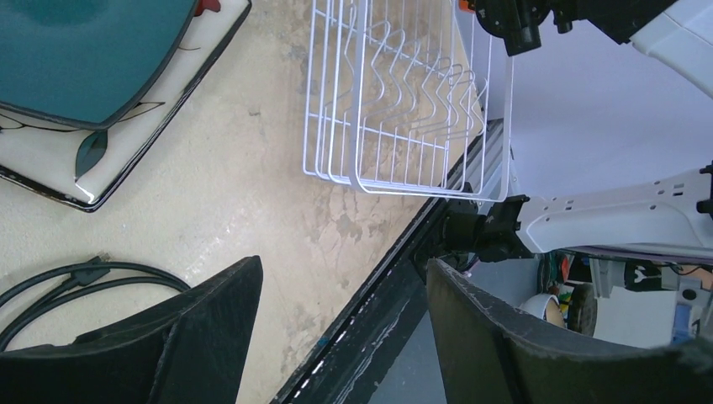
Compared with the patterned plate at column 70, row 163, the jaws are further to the right in the image.
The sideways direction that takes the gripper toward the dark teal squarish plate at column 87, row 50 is left.
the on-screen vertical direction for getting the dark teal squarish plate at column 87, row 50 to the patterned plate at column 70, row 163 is down
